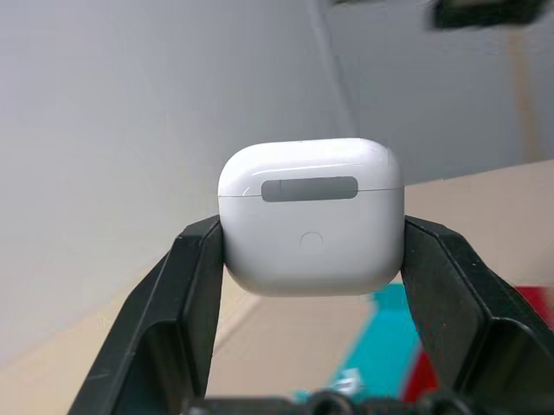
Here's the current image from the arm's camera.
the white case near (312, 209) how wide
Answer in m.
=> 0.048 m
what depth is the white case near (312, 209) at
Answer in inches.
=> 3.4 in
